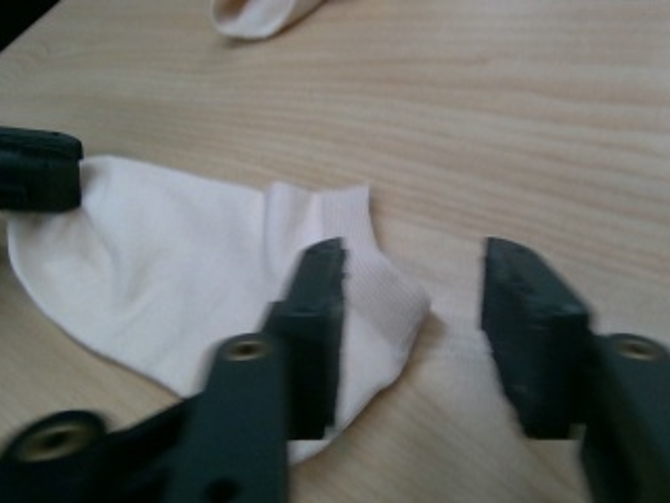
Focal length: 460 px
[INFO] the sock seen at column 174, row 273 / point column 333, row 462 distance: 9.8 cm
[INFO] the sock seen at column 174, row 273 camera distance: 18.2 cm
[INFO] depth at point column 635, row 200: 12.5 cm
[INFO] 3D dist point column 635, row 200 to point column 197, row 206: 16.0 cm
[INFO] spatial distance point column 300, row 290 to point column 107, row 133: 24.9 cm
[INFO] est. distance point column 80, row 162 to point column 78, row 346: 9.3 cm
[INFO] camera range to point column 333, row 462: 12.2 cm
